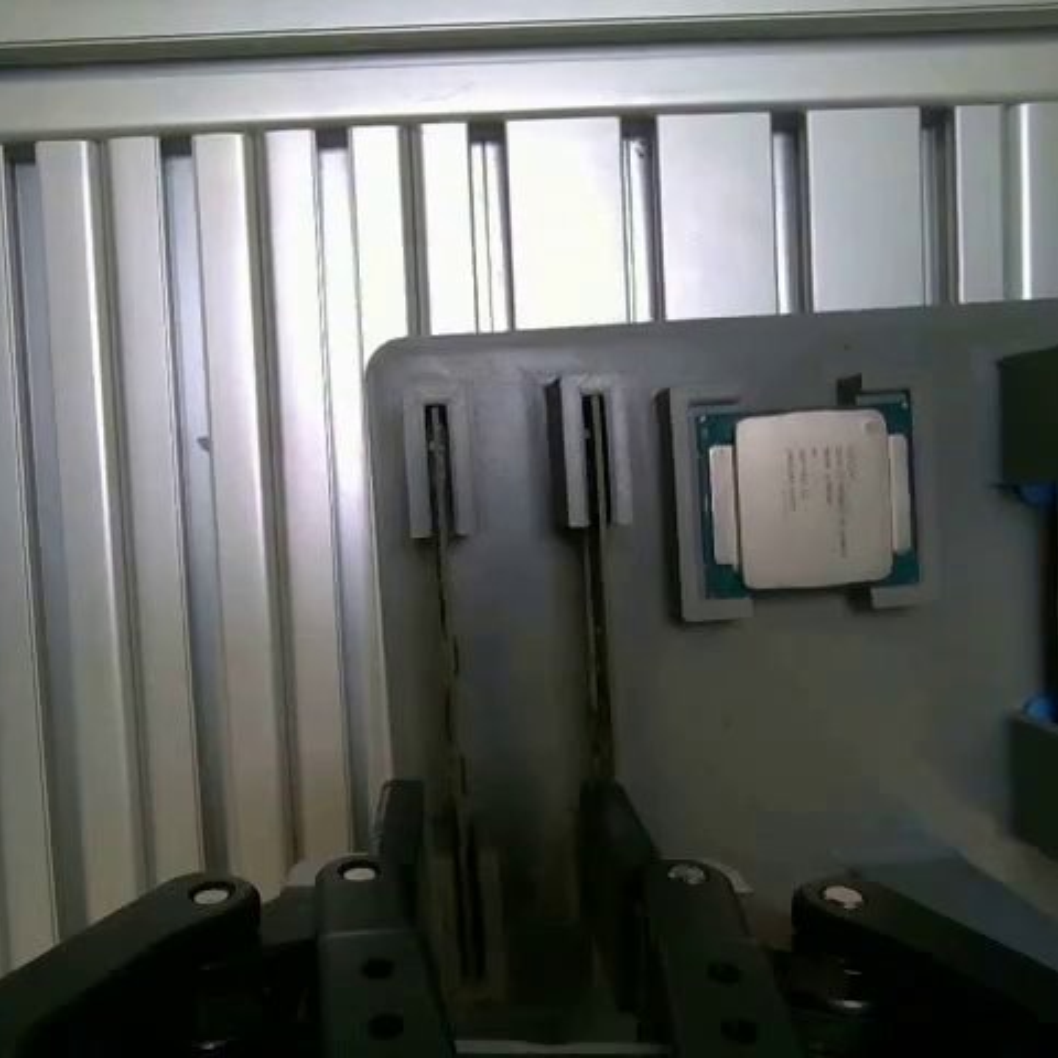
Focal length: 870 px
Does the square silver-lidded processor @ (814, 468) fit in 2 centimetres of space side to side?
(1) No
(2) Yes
(1) No
